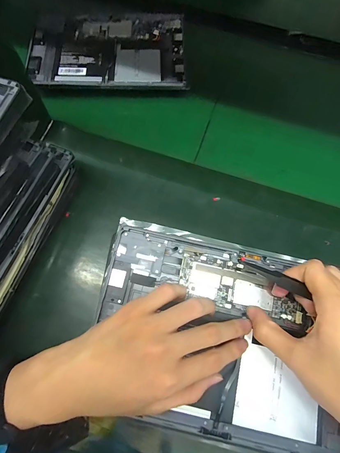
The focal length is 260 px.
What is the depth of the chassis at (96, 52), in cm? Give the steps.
Edge pixels: (29, 52), (183, 51)
Actual size ≈ 26.2 cm
Apparent size = √((183 − 29)² + (52 − 51)²) = 154 px
Depth = focal length × actual size / apparent size = 260 × 26.2 / 154 = 44.2 cm
